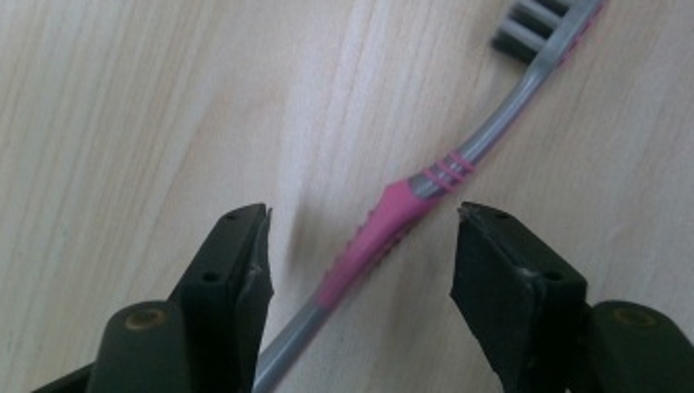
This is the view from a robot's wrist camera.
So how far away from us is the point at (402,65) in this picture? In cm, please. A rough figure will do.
13cm.
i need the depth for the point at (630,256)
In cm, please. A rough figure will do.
12cm.
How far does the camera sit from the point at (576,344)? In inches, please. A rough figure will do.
3in.
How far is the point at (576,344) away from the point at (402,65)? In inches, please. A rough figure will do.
3in.
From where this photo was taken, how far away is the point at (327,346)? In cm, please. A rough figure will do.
13cm.
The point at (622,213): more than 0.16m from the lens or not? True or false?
False.
